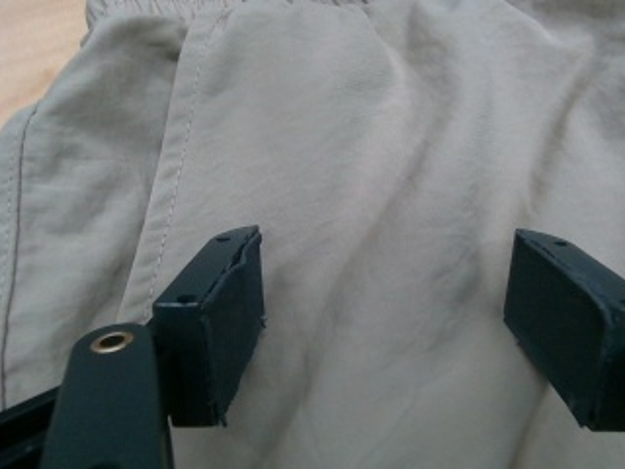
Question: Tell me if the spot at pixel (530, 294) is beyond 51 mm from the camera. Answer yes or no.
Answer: yes

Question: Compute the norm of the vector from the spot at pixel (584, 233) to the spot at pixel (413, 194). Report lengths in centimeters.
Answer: about 4.4 cm

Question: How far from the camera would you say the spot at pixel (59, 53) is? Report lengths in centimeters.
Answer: about 17.0 cm

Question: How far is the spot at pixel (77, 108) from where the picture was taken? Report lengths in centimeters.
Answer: about 13.3 cm

